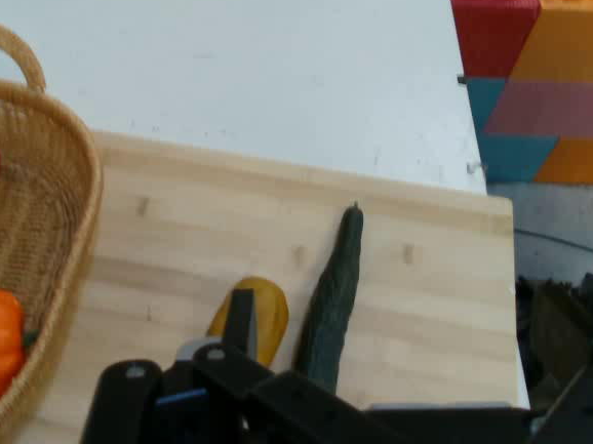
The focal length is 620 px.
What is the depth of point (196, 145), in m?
0.623
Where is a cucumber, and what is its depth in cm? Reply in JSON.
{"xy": [332, 299], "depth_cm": 49.1}
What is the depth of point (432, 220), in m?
0.568
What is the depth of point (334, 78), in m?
0.679
